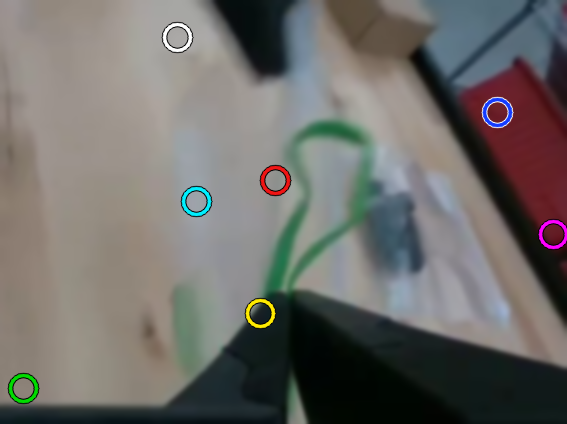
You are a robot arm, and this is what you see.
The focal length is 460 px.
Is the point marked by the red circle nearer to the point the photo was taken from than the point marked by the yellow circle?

no

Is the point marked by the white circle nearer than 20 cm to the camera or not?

no

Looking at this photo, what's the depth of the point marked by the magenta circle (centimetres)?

The camera is 126.4 cm from the point marked by the magenta circle.

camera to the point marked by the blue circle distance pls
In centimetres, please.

That's 139.2 cm.

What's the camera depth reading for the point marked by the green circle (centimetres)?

I'd say 18.3 cm.

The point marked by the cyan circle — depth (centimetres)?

Its depth is about 28.7 cm.

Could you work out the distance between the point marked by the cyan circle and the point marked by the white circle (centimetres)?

Roughly 15.2 cm in a straight line.

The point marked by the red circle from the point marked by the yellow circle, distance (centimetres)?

25.1 cm

